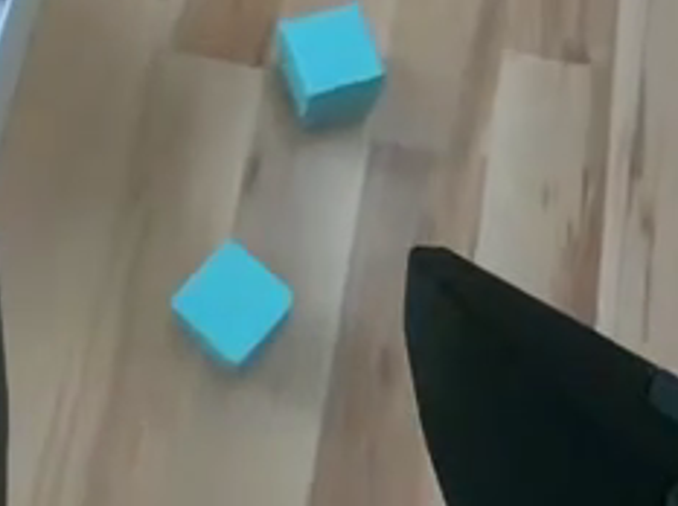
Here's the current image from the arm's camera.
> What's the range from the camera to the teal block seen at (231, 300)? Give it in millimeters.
The camera is 301 millimeters from the teal block seen at (231, 300).
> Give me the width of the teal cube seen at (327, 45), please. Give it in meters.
I'd say 0.034 meters.
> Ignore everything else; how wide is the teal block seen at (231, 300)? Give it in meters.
Approximately 0.030 meters.
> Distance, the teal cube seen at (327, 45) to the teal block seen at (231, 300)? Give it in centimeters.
About 9.9 centimeters, straight-line.
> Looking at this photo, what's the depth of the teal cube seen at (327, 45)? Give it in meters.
Roughly 0.338 meters.
